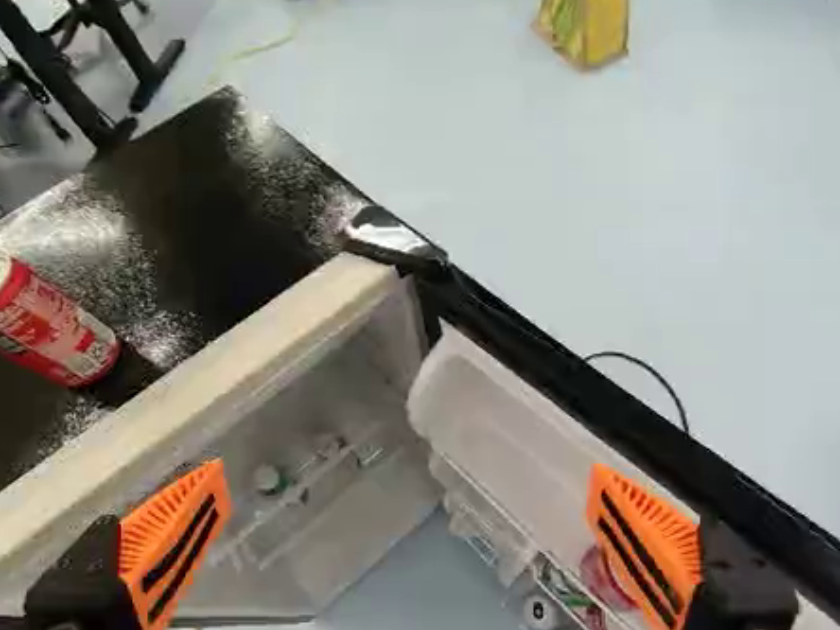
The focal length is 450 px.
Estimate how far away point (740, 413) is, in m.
1.062
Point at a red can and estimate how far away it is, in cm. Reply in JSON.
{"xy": [46, 322], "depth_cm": 31.3}
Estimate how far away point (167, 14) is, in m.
2.648
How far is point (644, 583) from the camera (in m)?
0.138
